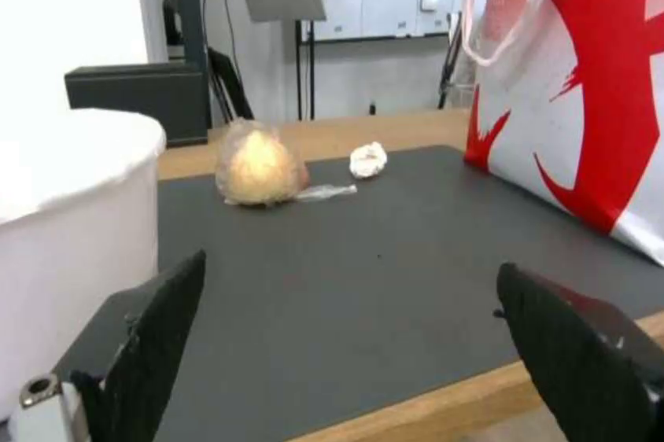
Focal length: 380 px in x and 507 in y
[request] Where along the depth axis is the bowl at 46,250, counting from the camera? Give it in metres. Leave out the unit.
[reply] 0.176
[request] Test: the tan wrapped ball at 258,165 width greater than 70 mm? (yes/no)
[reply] yes
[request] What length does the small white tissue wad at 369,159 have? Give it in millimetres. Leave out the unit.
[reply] 52
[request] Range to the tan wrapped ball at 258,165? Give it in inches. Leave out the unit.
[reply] 16.2
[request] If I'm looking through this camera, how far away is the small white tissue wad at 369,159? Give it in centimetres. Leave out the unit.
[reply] 50.7
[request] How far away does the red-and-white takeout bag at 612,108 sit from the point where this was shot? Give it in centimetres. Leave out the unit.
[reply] 31.9
